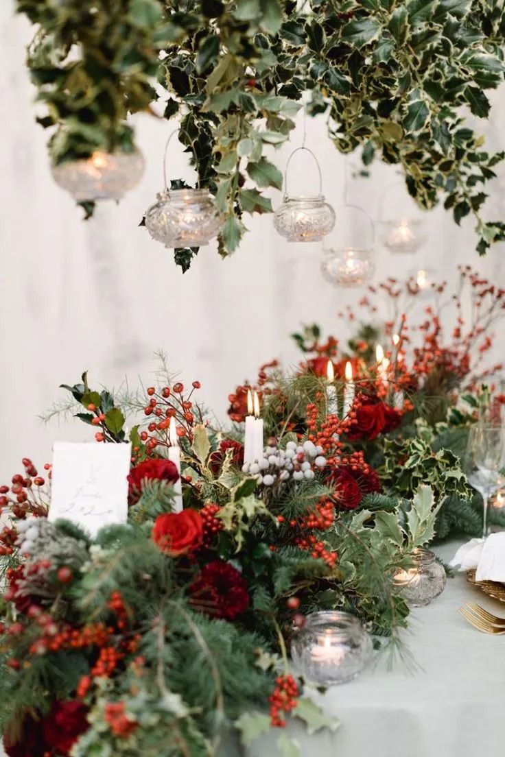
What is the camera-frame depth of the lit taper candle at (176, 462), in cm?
109.8
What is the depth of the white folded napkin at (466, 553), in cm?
132.3
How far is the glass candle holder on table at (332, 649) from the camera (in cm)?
95.0
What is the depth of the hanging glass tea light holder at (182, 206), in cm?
118.0
